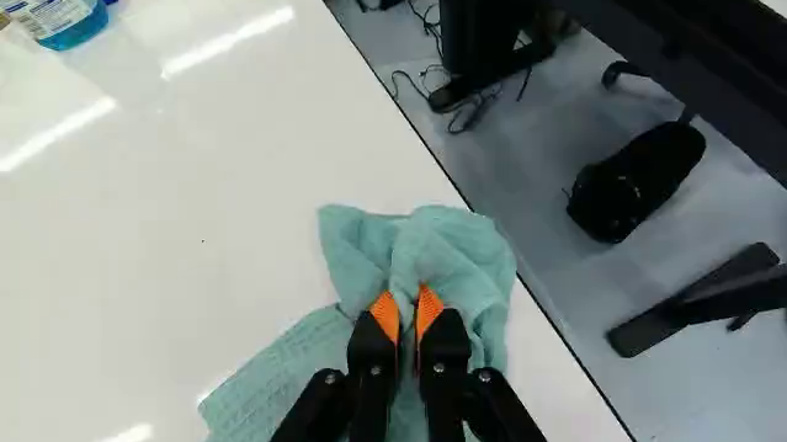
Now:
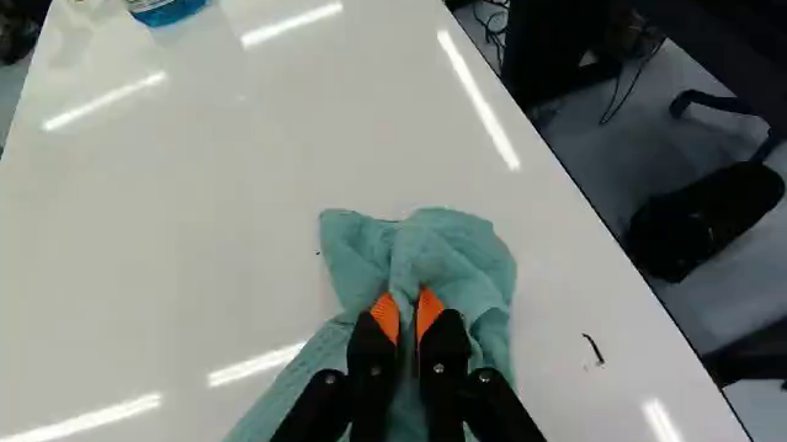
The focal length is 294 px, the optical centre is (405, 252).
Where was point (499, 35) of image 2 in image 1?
[436, 26]
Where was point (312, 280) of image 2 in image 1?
[200, 263]
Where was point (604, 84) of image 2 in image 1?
[539, 64]
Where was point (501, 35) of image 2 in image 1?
[438, 26]
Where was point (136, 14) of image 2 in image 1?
[40, 41]
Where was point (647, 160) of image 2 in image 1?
[584, 132]
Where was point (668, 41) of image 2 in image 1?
hidden
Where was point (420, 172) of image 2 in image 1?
[298, 155]
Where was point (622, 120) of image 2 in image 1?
[559, 96]
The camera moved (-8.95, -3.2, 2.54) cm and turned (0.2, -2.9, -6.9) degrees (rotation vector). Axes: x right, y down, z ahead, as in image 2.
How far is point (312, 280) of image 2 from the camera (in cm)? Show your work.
Same point in image 1: (200, 263)
Lens distortion: small
With the camera's turn undone = (200, 263) rotated by (-0.2, 2.9, 6.9) degrees = (221, 241)
Parallax in x = 221 - 312 = -91 px
Pixels from centre = 221 - 405 = -184 px
Depth = (focal length * move right - pixels from centre * move ahead) / parallax = (294 * (-8.95) - (-184) * 2.54) / (-91) = (-2631.3 - (-467.36)) / (-91) = -2163.94 / (-91) = 23.8 cm
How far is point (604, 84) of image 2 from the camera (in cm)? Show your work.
Same point in image 1: (539, 64)
Lens distortion: small
With the camera's turn undone = (539, 64) rotated by (-0.2, 2.9, 6.9) degrees = (579, 79)
Parallax in x = 579 - 604 = -25 px
Pixels from centre = 579 - 405 = 174 px
Depth = (focal length * move right - pixels from centre * move ahead) / parallax = (294 * (-8.95) - 174 * 2.54) / (-25) = (-2631.3 - 441.96) / (-25) = -3073.26 / (-25) = 122.9 cm
